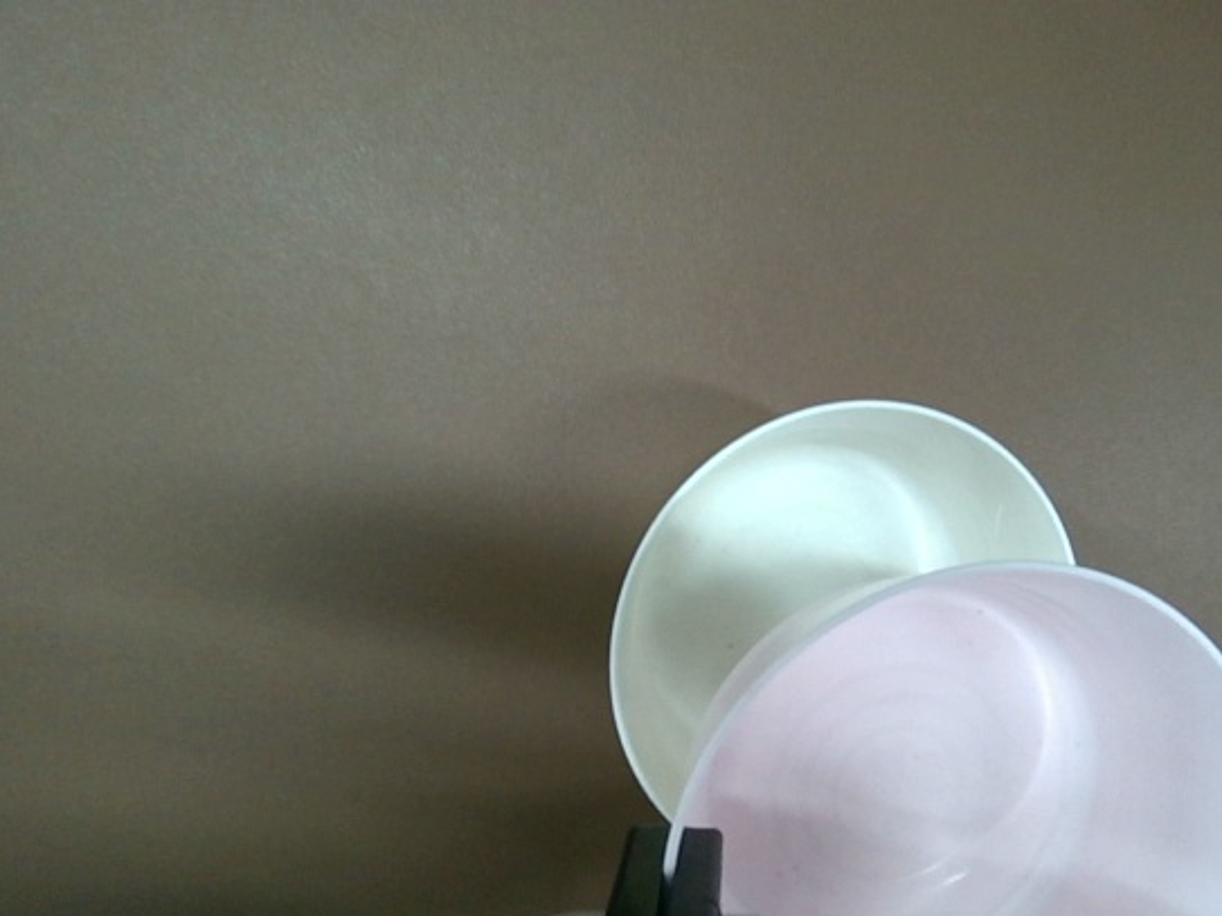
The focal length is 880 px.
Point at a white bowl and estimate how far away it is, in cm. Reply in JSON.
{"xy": [847, 496], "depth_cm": 24.3}
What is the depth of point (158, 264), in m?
0.194
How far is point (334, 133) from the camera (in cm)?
19.7
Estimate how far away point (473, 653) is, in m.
0.229
